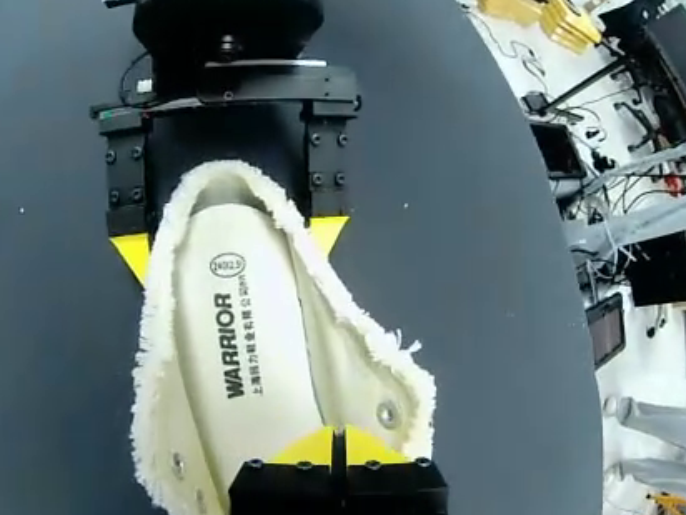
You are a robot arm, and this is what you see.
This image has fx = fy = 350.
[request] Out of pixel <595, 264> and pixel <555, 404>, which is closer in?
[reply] Pixel <555, 404> is the nearer one.
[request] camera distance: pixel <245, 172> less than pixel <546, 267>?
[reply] Yes.
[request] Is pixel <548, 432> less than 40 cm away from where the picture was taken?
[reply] Yes.
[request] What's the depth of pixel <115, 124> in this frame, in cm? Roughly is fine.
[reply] 13 cm from the camera.
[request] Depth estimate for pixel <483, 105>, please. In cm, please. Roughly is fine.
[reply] 28 cm, roughly.
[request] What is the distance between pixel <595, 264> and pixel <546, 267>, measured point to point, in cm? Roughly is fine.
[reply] ~95 cm
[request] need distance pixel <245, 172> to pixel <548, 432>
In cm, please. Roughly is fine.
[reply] Around 29 cm, point to point.
